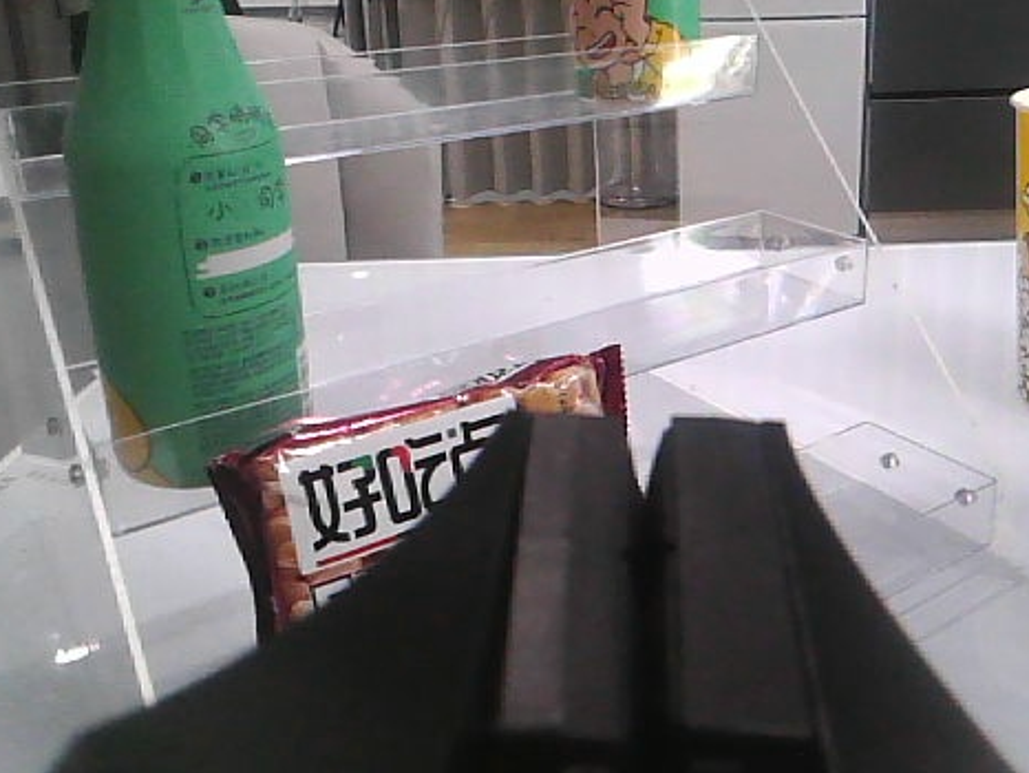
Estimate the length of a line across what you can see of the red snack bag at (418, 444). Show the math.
Actual size ~ 12.4 cm
Edge pixels: (242, 549), (569, 355)
Size in pixels = sqrt((569 - 242)**2 + (549 - 355)**2) = 380 px
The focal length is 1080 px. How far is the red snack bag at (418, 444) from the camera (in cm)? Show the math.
Distance from the camera = focal length * actual size / size in pixels = 1080 * 12.4 / 380 = 35.2 cm
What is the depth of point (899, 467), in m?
0.564
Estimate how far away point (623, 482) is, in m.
0.100
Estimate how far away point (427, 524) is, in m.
0.088
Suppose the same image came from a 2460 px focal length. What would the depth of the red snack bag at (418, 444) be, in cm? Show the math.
Distance from the camera = focal length * actual size / size in pixels = 2460 * 12.4 / 380 = 80.3 cm
